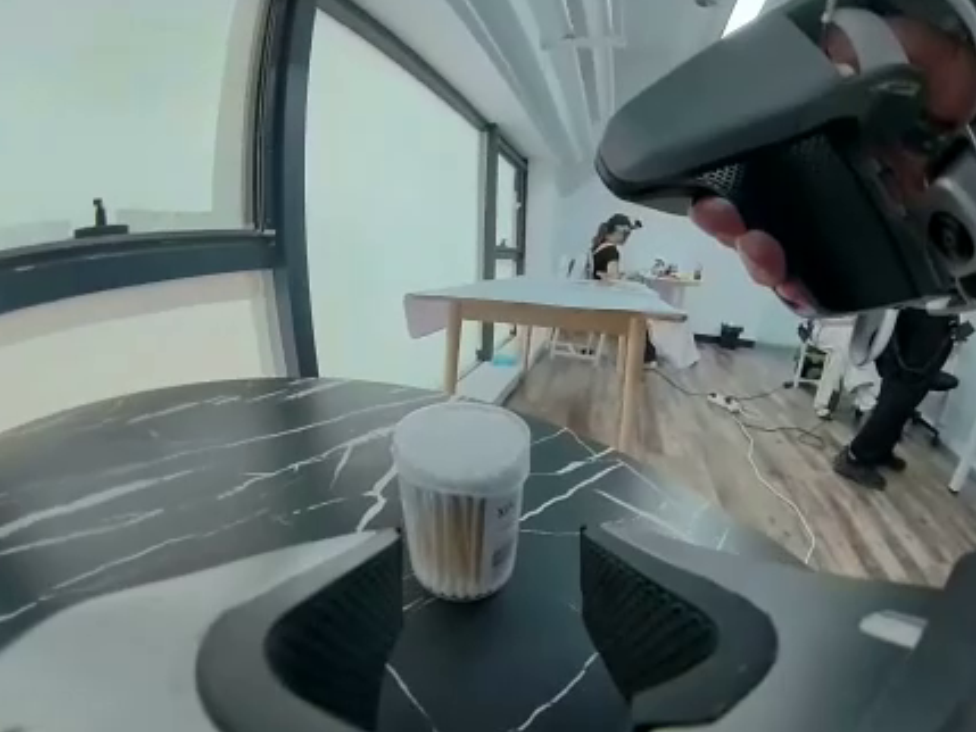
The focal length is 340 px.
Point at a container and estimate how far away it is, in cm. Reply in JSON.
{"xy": [462, 501], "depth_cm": 12.0}
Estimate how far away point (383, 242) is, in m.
1.326
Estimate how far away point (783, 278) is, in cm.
9.6
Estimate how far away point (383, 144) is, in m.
1.216
